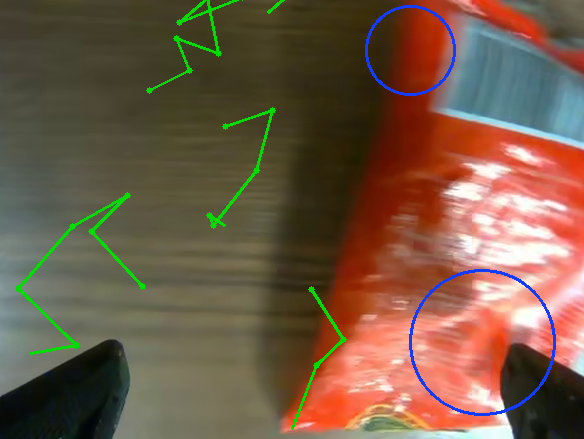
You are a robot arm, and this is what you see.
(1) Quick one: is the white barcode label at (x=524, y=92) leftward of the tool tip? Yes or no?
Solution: No.
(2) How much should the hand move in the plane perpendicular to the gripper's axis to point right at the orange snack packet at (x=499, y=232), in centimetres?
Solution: Right 5.2 cm, up 2.2 cm.
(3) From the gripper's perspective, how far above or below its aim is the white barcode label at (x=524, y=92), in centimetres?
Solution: Up 5.9 cm.
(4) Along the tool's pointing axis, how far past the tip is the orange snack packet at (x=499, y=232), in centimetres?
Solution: About 2.7 cm.
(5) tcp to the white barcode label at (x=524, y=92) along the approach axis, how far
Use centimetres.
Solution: About 3.5 cm.
